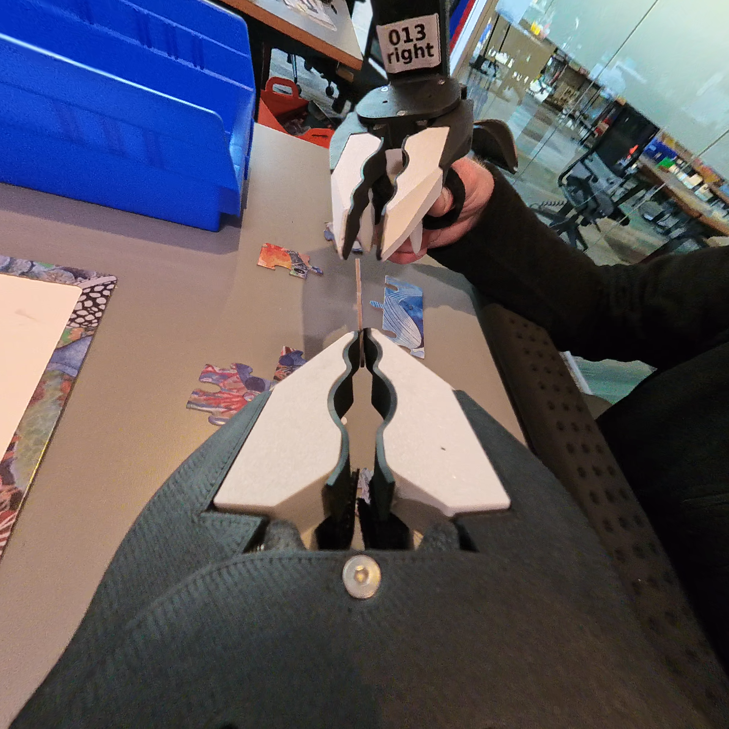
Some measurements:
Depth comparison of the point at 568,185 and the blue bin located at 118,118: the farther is the point at 568,185.
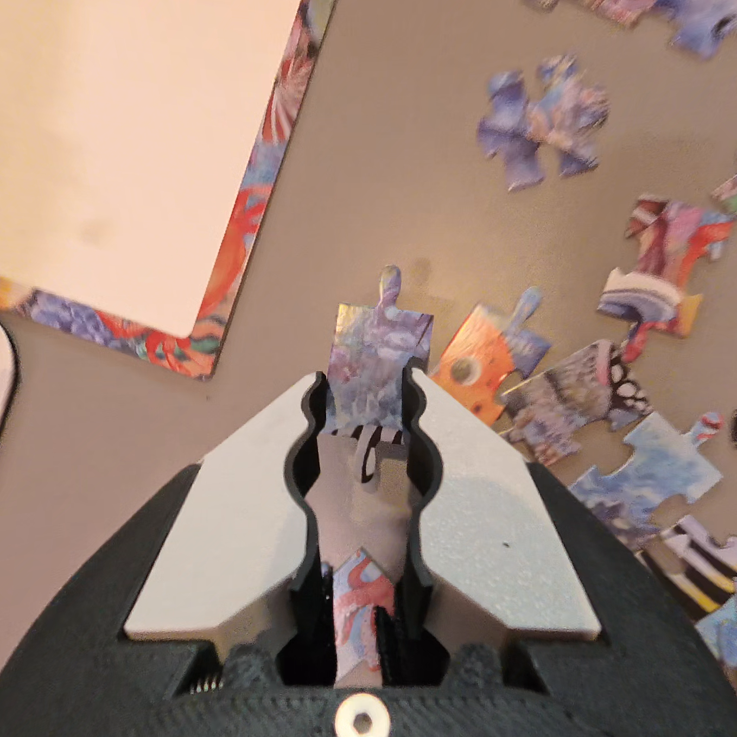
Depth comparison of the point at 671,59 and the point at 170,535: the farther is the point at 671,59.
